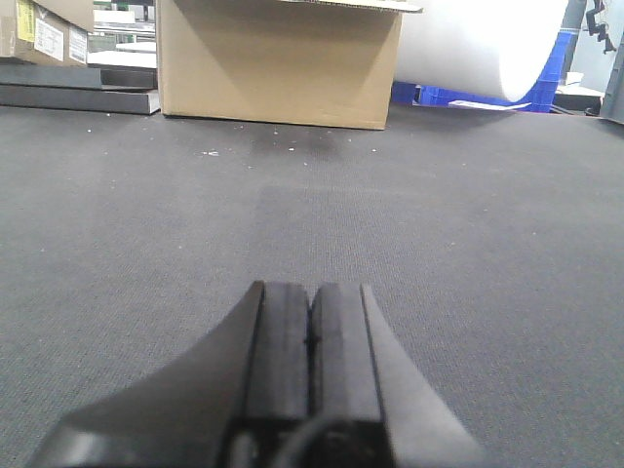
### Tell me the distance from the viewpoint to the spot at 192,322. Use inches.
13.2 inches.

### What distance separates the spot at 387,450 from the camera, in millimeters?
63 millimeters.

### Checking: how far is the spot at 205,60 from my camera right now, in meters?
0.867 meters.

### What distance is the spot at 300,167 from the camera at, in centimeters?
69.0 centimeters.

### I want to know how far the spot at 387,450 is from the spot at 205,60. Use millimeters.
878 millimeters.

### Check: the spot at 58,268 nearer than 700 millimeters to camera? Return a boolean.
True

